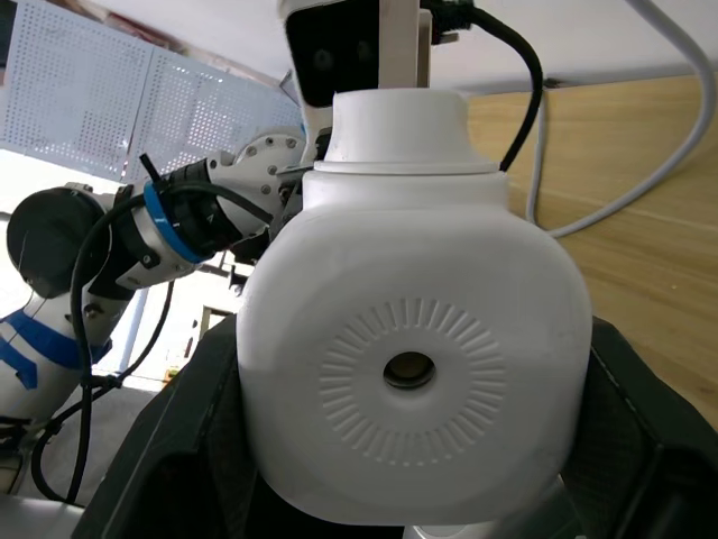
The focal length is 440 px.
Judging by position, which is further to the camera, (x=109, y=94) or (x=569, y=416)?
(x=109, y=94)

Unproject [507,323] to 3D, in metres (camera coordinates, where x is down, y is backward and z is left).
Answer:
(0.009, -0.068, -0.023)

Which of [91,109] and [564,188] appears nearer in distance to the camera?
[564,188]

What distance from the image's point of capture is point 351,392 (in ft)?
0.234

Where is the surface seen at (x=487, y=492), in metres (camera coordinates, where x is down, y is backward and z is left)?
(0.039, -0.076, -0.022)

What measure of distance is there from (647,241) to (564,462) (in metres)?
0.292

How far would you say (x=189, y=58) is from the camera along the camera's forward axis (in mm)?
1056

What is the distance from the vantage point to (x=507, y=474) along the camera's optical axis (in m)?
0.075

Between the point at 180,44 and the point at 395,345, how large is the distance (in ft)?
3.950

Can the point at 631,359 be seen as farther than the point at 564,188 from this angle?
No

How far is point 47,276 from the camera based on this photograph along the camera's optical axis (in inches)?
10.70

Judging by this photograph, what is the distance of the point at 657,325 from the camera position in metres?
0.290

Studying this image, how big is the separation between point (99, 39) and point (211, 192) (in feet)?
3.292

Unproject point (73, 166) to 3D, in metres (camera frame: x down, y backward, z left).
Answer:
(-0.245, -1.056, 0.693)

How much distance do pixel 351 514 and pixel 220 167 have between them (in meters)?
0.240

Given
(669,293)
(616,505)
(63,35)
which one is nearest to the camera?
(616,505)

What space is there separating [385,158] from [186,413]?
0.049 metres

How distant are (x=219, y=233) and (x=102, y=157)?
0.978m

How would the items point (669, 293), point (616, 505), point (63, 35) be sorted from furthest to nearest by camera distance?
1. point (63, 35)
2. point (669, 293)
3. point (616, 505)

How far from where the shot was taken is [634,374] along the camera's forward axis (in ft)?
0.222

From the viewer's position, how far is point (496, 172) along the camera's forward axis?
0.072m

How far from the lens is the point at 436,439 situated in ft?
0.242

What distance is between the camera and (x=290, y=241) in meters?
0.068
